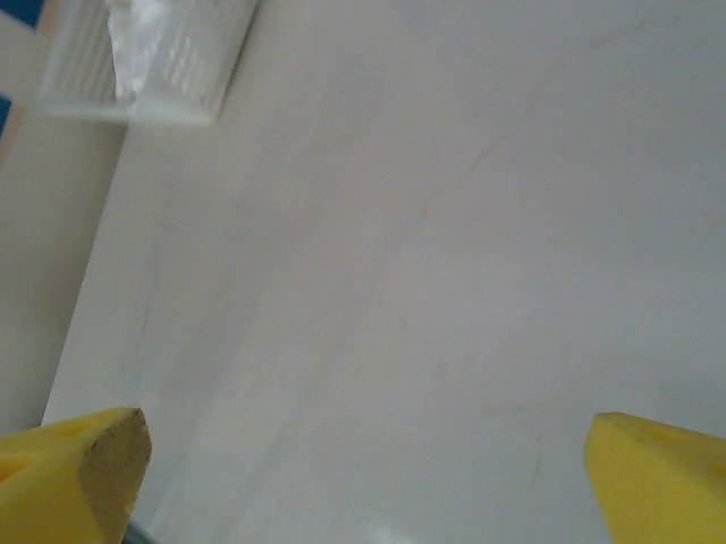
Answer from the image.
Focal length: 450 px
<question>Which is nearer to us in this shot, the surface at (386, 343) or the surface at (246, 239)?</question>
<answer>It's the surface at (386, 343).</answer>
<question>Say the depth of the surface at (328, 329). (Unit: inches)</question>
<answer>The camera is 14.5 inches from the surface at (328, 329).</answer>
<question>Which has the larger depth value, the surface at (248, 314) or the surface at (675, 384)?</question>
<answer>Farther: the surface at (248, 314)</answer>
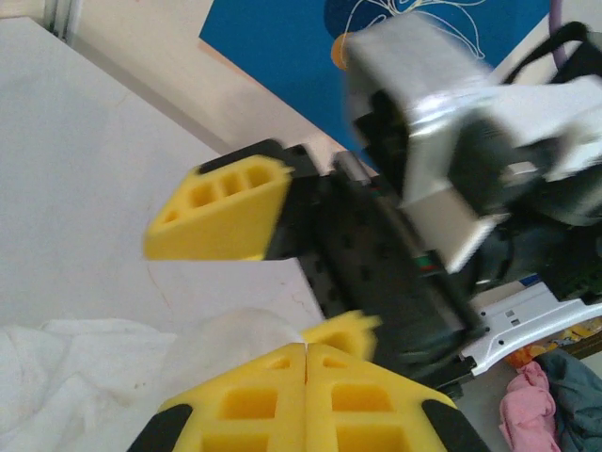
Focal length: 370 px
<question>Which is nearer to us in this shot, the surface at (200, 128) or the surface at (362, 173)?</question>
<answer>It's the surface at (362, 173).</answer>
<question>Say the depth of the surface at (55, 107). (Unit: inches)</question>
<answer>The camera is 20.3 inches from the surface at (55, 107).</answer>
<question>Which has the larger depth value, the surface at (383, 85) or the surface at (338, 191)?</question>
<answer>Farther: the surface at (338, 191)</answer>
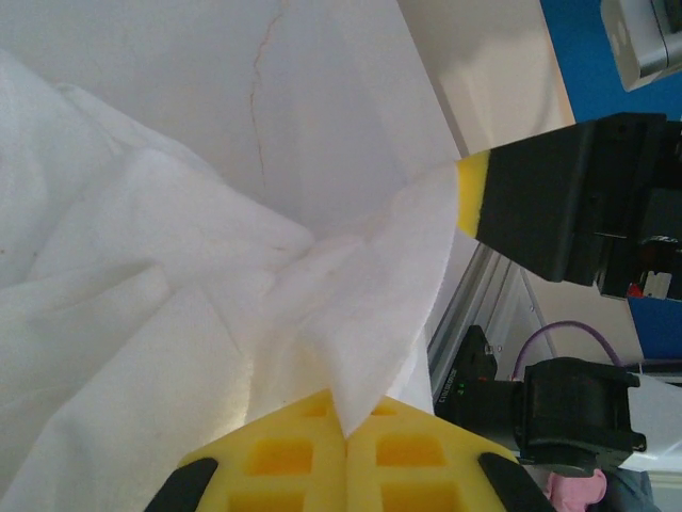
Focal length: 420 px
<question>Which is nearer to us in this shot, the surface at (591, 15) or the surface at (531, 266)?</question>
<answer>It's the surface at (531, 266).</answer>
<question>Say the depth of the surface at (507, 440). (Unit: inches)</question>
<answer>The camera is 13.9 inches from the surface at (507, 440).</answer>
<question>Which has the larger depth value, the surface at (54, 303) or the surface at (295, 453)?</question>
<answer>Farther: the surface at (54, 303)</answer>
